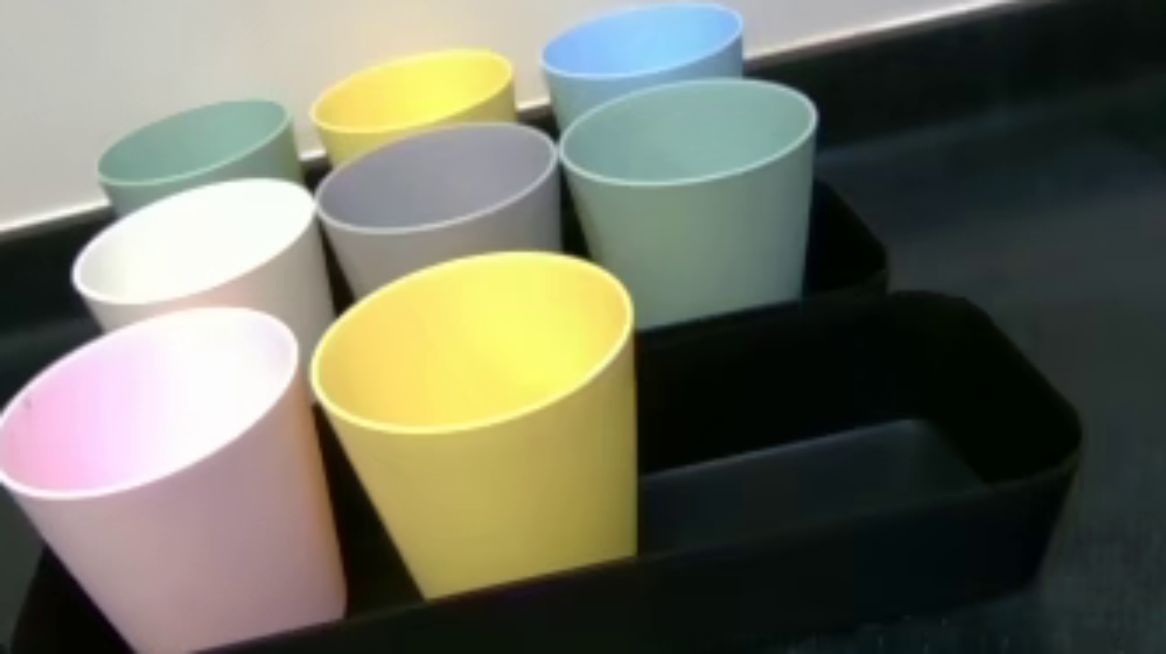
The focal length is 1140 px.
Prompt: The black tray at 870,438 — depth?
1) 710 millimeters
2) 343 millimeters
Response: 2

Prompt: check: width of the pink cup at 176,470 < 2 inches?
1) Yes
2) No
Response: 2

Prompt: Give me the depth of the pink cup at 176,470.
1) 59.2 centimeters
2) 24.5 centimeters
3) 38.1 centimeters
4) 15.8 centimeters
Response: 2

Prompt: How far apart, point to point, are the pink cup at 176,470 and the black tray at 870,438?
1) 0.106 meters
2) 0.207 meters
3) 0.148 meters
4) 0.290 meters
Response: 2

